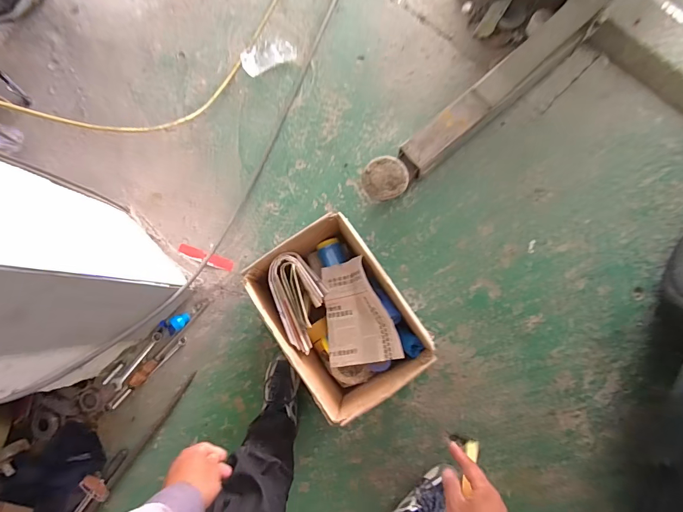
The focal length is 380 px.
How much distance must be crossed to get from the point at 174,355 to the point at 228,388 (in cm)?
19.7

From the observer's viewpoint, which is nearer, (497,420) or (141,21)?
(497,420)

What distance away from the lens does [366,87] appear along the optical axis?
127.8cm

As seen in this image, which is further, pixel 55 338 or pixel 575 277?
pixel 575 277

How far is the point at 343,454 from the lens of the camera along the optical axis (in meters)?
1.125

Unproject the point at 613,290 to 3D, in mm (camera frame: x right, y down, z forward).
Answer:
(810, 103, 1131)

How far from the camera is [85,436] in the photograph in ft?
3.942

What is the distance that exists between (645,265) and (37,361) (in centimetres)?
164.4

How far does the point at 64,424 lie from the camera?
1.195 m

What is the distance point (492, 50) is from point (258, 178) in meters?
0.892

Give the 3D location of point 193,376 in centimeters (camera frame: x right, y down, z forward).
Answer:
(-46.7, 37.9, 119.8)

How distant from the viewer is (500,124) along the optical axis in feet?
4.071

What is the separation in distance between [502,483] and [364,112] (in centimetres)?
119.8

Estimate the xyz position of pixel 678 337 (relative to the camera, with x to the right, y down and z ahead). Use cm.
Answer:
(89.1, 21.6, 100.5)

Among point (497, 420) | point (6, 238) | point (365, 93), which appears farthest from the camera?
point (365, 93)

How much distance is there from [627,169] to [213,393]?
145.7 cm

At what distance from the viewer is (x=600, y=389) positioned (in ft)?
3.632

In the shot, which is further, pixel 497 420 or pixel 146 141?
pixel 146 141

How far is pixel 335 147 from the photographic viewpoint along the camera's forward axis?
125.5cm

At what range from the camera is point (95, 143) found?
1.285 metres

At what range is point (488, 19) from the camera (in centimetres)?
125.9

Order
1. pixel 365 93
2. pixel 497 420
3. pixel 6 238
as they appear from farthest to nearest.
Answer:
pixel 365 93
pixel 497 420
pixel 6 238

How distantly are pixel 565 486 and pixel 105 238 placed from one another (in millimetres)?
1485
